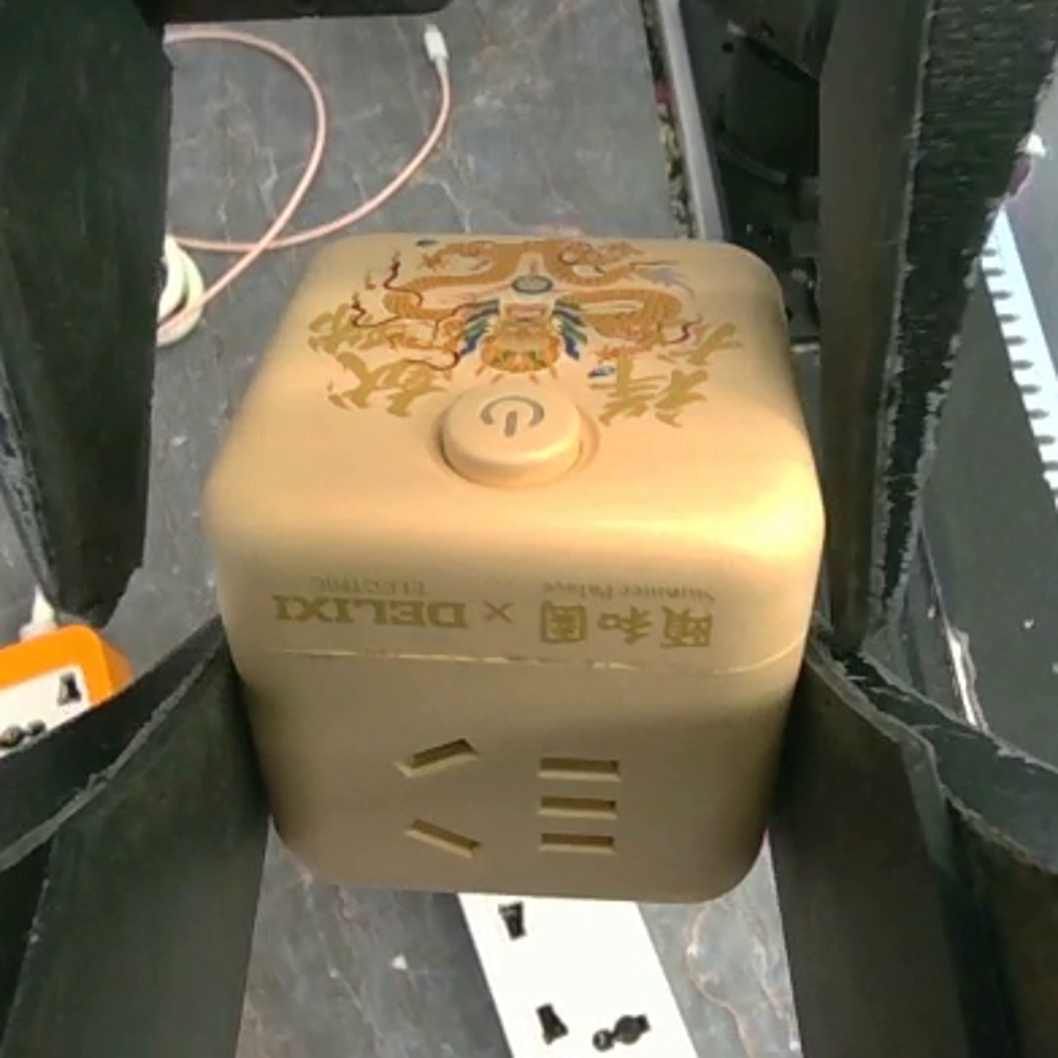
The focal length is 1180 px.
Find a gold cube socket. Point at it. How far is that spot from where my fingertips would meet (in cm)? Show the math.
Where the fingertips would meet: pixel (522, 623), depth ~ 14.9 cm
Gold cube socket: pixel (510, 610), depth ~ 10.4 cm
Forward = object depth - fingertip depth = 10.4 - 14.9 = -4.5 cm
Right of the fingertips ~ 0.0 cm
Down from the fingertips ~ -0.7 cm
Straight-line distance = sqrt(forward**2 + right**2 + down**2) = sqrt((-4.5)**2 + 0.0**2 + (-0.7)**2) = 4.6 cm
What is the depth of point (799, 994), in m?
0.115
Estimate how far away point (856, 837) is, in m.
0.095
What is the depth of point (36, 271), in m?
0.113
